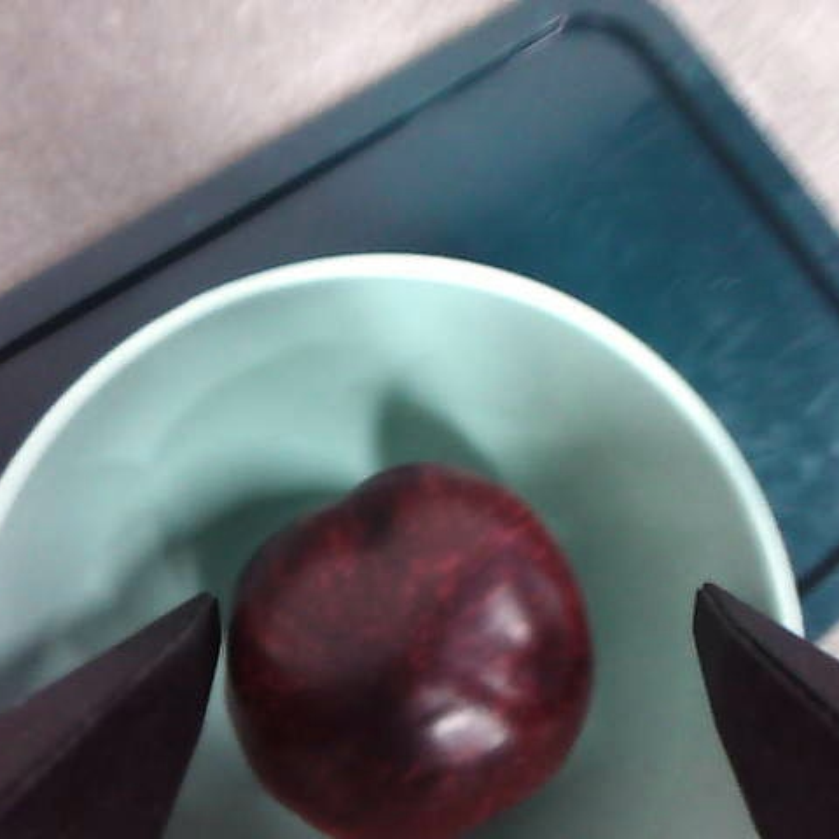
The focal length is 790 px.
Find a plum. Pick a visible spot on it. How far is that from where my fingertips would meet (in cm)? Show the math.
Where the fingertips would meet: pixel (466, 611), depth ≈ 12.3 cm
Plum: pixel (409, 647), depth ≈ 11.1 cm
Forward = object depth - fingertip depth = 11.1 - 12.3 = -1.2 cm
Right of the fingertips ≈ -0.8 cm
Down from the fingertips ≈ 0.2 cm
Total distance = √(forward² + right² + down²) = √((-1.2)² + (-0.8)² + 0.2²) = 1.5 cm
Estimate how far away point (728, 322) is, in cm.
19.5
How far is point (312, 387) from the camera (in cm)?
15.3
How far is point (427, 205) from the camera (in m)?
0.187
